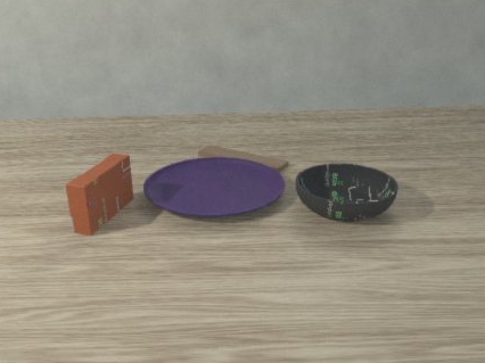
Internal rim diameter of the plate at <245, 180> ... 142 mm
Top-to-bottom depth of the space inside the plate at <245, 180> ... 9 mm
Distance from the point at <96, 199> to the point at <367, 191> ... 271 mm
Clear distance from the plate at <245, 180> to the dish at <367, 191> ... 14 mm
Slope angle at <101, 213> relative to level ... 90 degrees
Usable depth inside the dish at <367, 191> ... 24 mm
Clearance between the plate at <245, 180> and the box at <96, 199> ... 11 mm
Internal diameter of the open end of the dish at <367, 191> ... 91 mm
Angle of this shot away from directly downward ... 66 degrees
